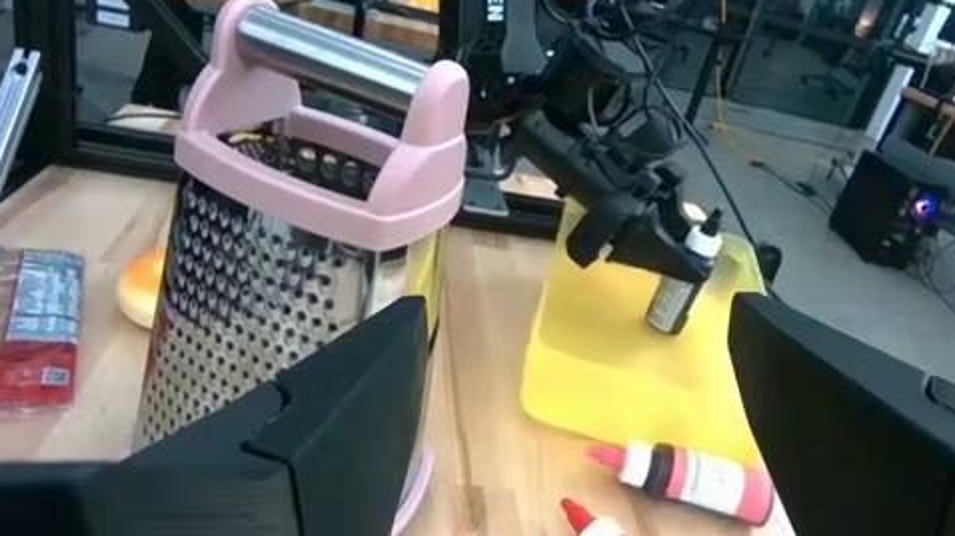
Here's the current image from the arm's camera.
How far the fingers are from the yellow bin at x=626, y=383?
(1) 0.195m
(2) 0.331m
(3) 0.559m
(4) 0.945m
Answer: (2)
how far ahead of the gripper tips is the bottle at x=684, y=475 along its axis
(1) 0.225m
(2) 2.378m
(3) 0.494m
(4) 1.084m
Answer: (1)
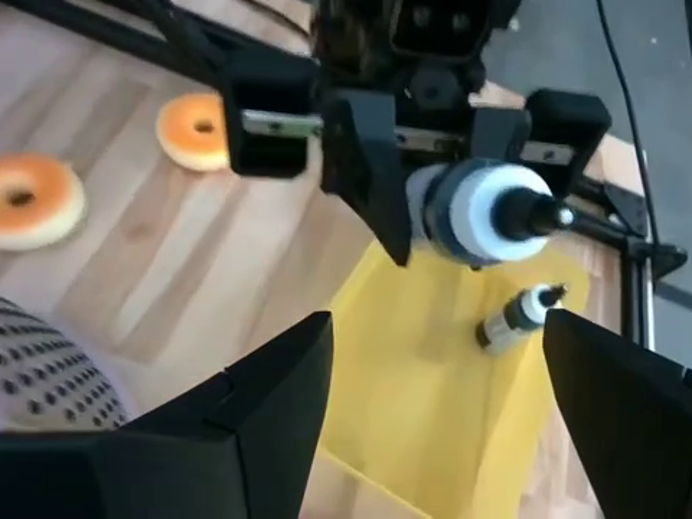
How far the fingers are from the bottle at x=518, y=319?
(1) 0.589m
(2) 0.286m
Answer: (2)
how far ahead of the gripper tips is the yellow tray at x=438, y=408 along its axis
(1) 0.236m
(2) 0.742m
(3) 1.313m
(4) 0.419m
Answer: (1)
